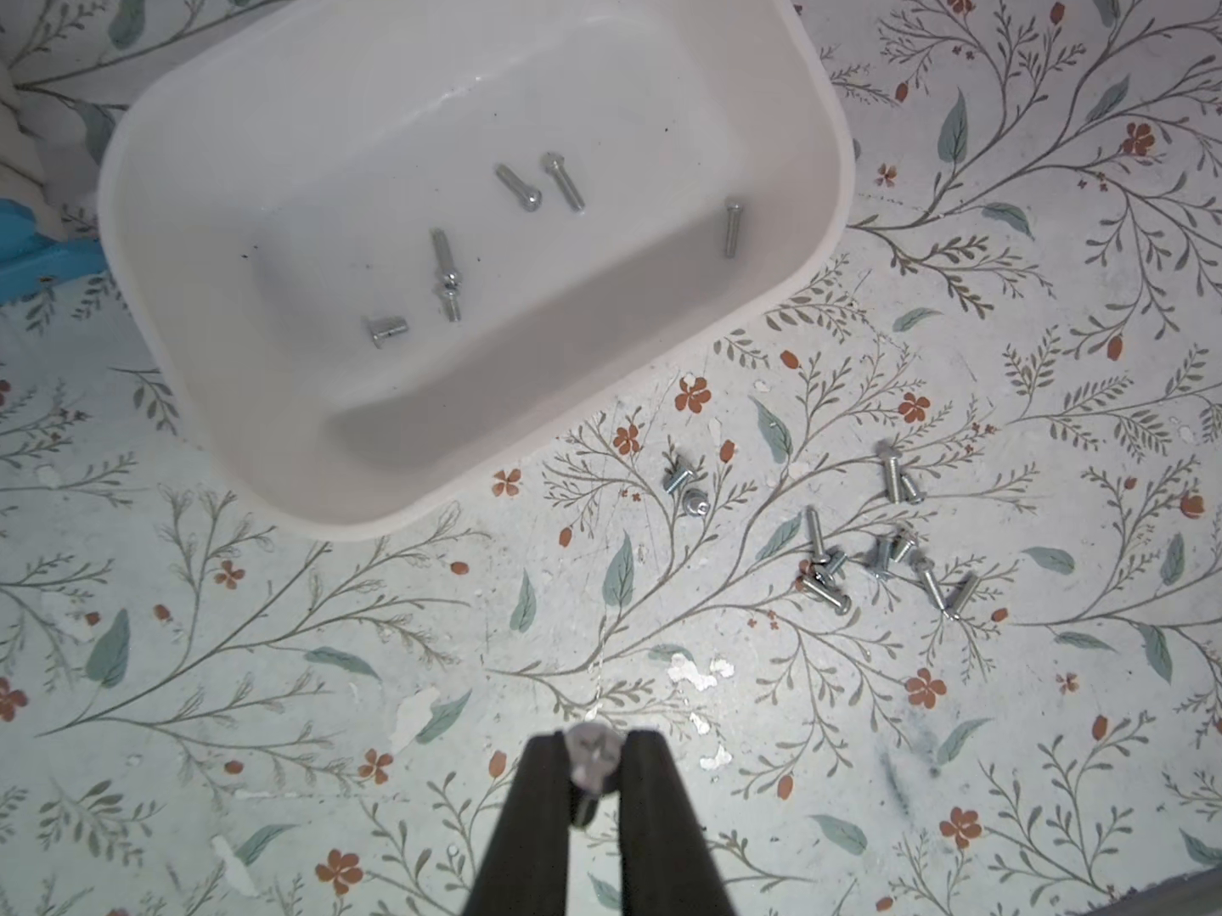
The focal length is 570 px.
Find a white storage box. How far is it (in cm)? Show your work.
Location: (826, 111)
Endpoints: (161, 371), (792, 7)
Apparent size = sqrt((792 - 161)^2 + (371 - 7)^2) = 728 px
Real size: about 24.6 cm
Distance = focal length * real size / apparent size = 570 * 24.6 / 728 = 19.3 cm
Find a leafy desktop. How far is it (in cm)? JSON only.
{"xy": [273, 640], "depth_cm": 25.3}
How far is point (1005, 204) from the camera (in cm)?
26.6
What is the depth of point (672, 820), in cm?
6.9
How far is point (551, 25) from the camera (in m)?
0.248
